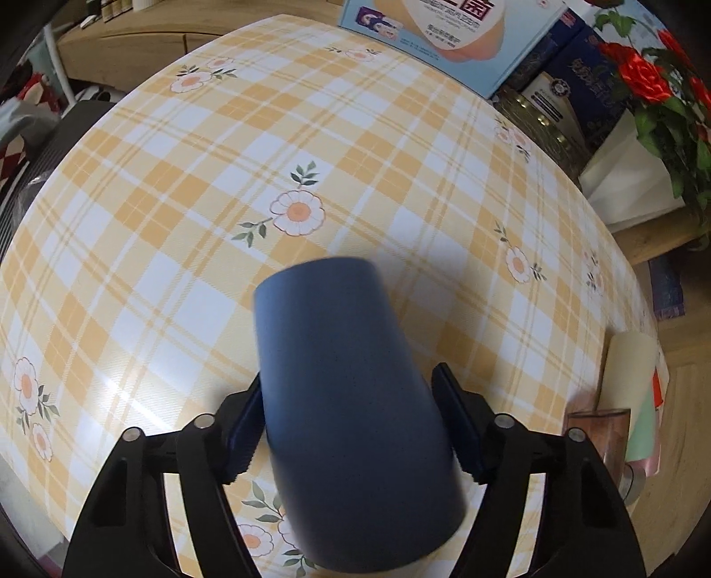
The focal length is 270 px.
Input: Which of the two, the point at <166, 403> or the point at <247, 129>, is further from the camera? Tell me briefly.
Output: Probably the point at <247, 129>.
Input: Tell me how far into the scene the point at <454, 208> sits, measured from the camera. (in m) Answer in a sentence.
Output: It's roughly 0.183 m from the lens.
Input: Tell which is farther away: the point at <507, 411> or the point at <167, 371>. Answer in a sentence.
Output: The more distant is the point at <507, 411>.
